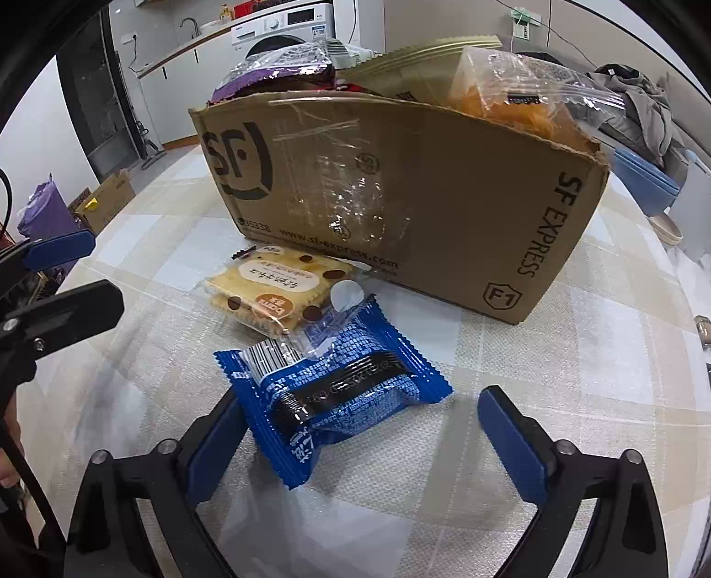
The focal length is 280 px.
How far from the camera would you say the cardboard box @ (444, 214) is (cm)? 10.8
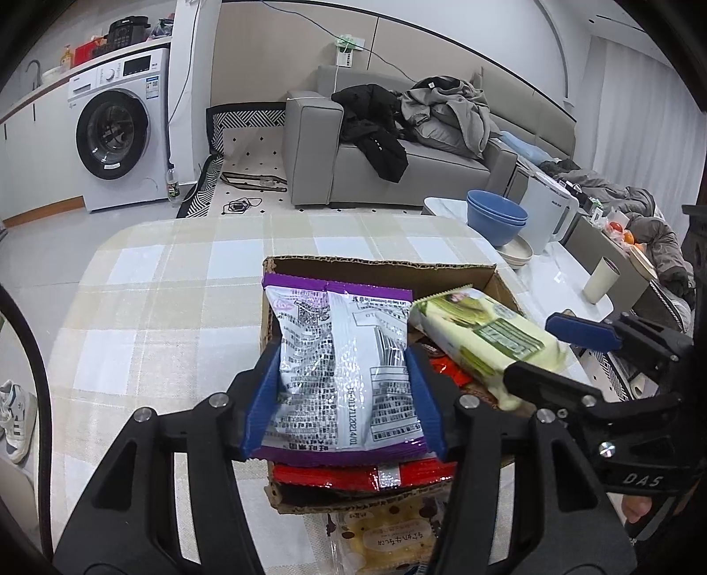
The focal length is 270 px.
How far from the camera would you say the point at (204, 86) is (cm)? 135.1
